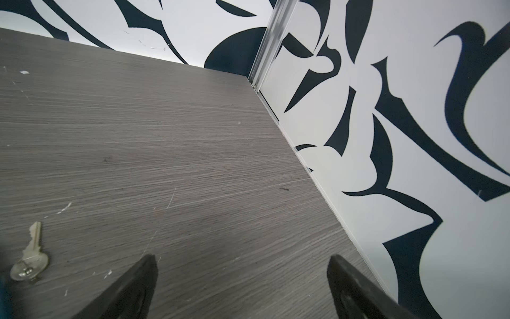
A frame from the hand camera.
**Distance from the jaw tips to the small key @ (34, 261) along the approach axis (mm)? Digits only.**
29

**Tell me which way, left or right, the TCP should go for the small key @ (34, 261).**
left

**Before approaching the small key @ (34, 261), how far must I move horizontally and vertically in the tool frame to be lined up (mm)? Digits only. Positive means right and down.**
(-159, 39)

